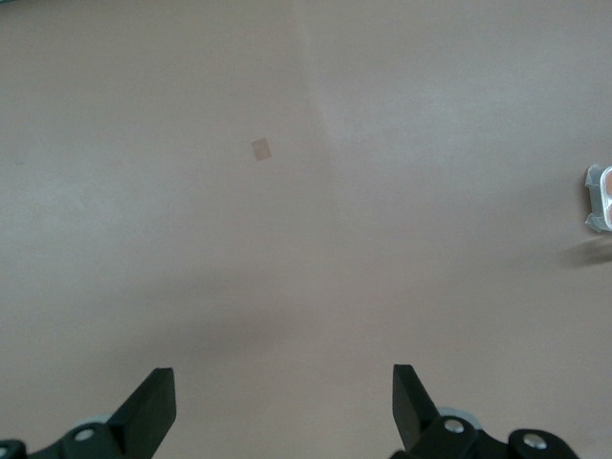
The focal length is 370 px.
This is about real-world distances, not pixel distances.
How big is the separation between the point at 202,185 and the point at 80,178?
0.607 ft

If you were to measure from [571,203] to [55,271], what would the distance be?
2.638 ft

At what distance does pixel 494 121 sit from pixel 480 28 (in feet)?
0.45

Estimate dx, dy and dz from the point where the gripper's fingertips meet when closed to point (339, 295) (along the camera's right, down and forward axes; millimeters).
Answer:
(58, 35, 413)

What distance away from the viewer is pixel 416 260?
572 mm

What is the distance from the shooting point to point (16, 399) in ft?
1.95

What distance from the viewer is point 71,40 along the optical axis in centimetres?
53.7

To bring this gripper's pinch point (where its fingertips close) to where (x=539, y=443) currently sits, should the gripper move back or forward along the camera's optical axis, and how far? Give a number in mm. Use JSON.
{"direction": "back", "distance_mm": 71}

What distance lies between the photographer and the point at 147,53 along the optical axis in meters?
0.54

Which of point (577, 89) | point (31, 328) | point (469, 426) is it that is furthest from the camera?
point (31, 328)

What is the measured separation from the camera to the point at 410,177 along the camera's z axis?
559mm

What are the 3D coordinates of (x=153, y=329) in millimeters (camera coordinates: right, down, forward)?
(-245, 151, 582)

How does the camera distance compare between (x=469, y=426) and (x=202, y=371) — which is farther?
(x=202, y=371)

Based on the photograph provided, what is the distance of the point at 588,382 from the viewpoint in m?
0.59

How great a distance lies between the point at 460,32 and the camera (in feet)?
1.76

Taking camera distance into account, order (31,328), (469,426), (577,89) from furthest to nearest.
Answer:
1. (31,328)
2. (577,89)
3. (469,426)

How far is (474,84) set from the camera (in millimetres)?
545

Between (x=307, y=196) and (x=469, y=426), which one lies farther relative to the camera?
(x=307, y=196)

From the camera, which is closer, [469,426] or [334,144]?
[469,426]

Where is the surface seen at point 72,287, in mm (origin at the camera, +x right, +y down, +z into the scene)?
(-370, 84, 575)

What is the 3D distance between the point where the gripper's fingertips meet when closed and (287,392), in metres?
0.47

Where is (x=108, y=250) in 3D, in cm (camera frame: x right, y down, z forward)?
(-31.0, 2.5, 56.9)

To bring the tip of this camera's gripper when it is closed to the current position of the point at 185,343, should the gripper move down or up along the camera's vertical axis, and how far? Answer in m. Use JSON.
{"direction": "down", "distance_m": 0.112}

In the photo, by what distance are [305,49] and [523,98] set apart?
1.088 ft

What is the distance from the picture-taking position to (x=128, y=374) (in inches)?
23.21

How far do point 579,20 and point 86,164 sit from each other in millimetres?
757

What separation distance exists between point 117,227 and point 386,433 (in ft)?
1.78
